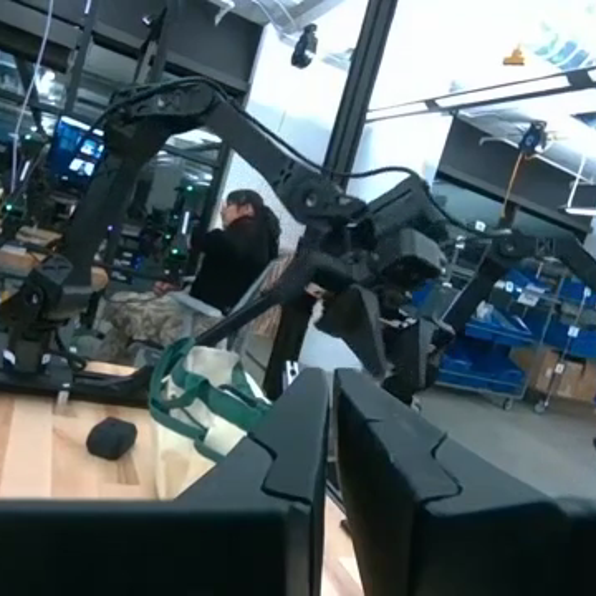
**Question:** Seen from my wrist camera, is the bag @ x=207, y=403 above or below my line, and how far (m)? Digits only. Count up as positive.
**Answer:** -0.182

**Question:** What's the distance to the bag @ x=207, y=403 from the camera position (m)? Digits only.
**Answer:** 0.460

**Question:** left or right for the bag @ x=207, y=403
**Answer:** left

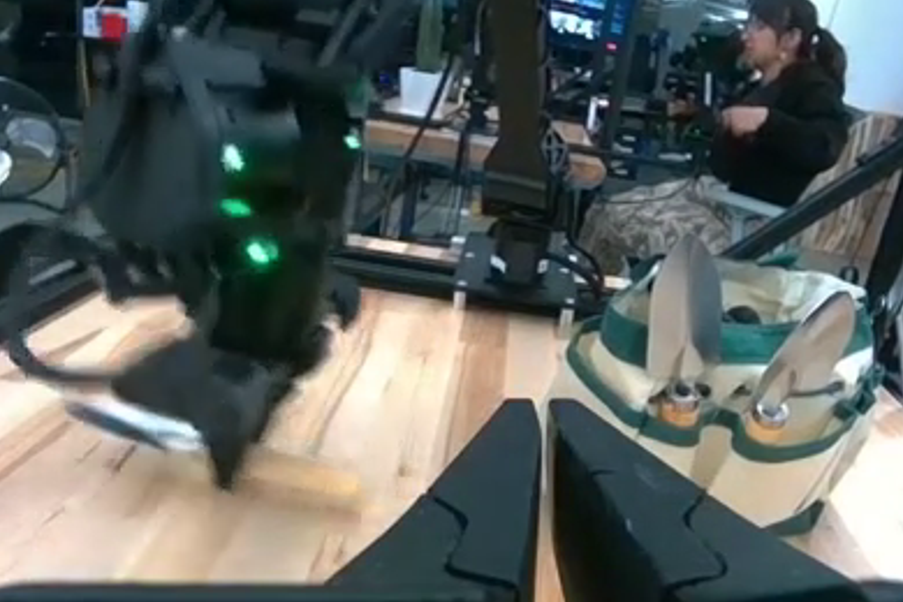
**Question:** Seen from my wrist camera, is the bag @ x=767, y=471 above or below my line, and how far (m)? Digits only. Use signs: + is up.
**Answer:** -0.151

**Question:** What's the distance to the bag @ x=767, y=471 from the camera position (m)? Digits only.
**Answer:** 0.379

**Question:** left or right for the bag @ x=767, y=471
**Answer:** right

